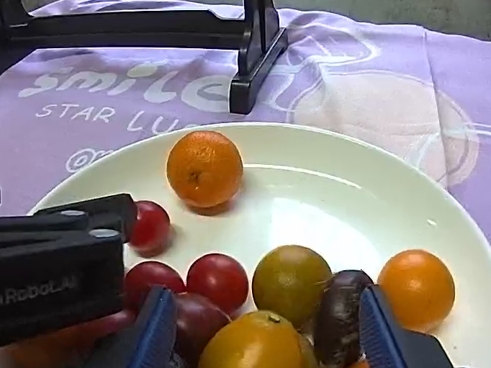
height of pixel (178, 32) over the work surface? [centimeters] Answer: 2.9 centimetres
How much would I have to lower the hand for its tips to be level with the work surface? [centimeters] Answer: 7.7 centimetres
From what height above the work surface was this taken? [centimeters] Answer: 18.9 centimetres
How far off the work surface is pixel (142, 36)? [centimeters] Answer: 2.5 centimetres
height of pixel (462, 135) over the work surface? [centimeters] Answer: 0.0 centimetres
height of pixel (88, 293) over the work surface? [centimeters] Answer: 10.5 centimetres
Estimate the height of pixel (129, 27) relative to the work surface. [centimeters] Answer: 3.4 centimetres
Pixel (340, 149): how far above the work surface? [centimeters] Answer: 2.0 centimetres
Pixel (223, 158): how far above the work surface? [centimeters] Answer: 3.6 centimetres
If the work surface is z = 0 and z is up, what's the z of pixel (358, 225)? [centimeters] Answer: 0.0 centimetres
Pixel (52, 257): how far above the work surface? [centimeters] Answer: 11.8 centimetres
